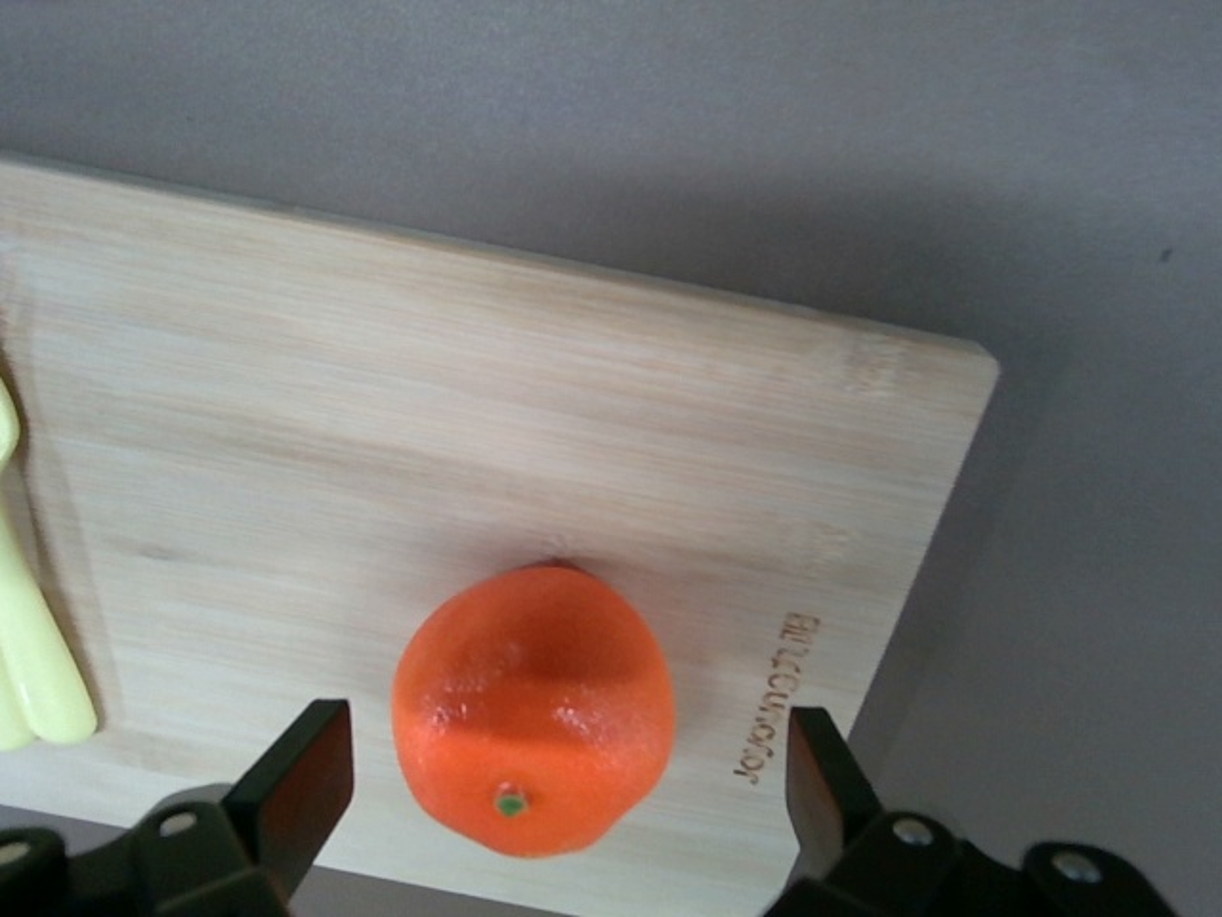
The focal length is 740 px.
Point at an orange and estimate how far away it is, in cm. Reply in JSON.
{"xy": [531, 698], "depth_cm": 17.7}
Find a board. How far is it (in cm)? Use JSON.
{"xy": [302, 425], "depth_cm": 20.4}
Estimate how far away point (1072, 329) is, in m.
0.192
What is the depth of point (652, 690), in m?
0.189
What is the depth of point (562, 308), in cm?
18.6
